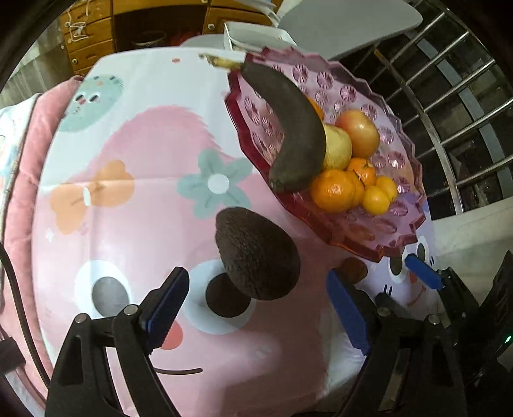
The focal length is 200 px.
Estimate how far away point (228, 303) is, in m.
0.16
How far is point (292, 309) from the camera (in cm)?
17.7
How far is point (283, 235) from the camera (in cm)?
14.3
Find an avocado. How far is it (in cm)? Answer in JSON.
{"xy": [256, 253], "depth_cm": 12.8}
